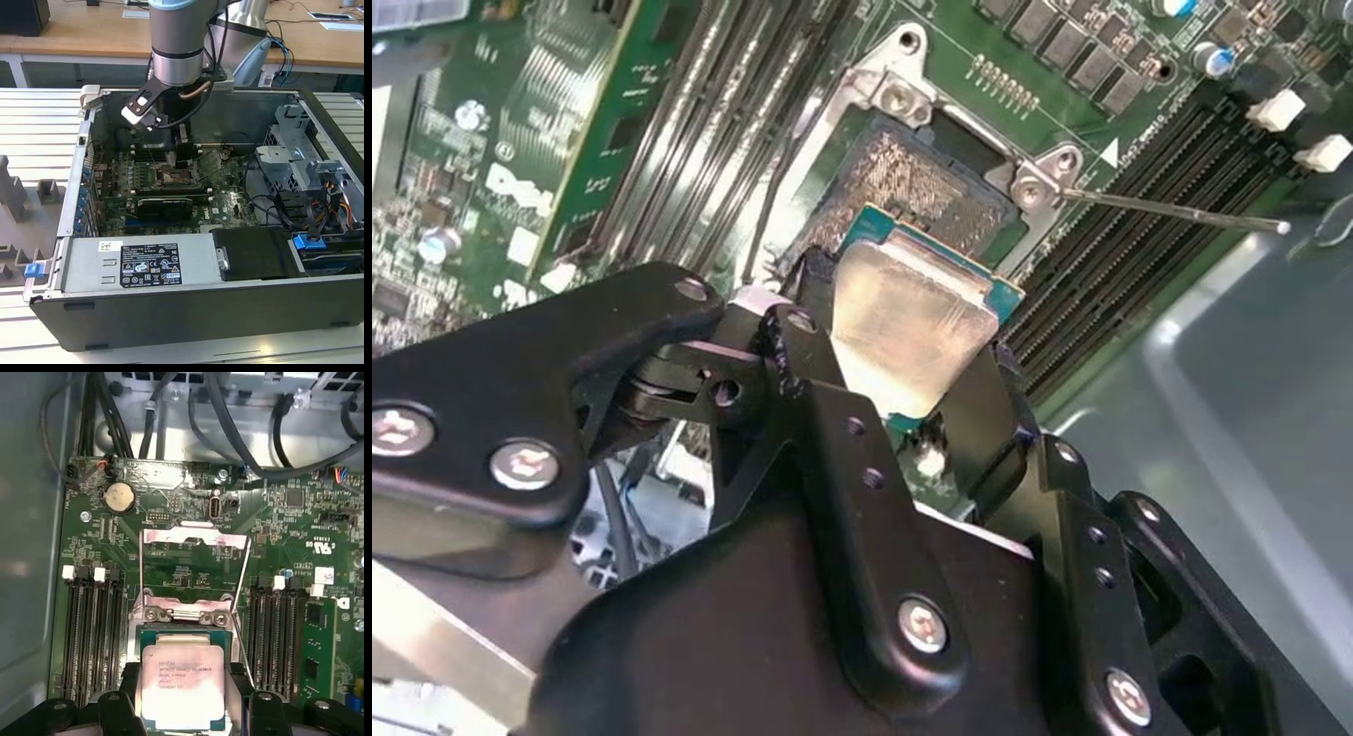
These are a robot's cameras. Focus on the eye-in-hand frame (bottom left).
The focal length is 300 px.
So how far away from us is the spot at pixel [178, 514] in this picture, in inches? ~8.3 inches
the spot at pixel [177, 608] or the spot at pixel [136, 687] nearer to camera the spot at pixel [136, 687]
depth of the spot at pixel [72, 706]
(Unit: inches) ~4.0 inches
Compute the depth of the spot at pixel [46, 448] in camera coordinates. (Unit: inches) ~6.8 inches
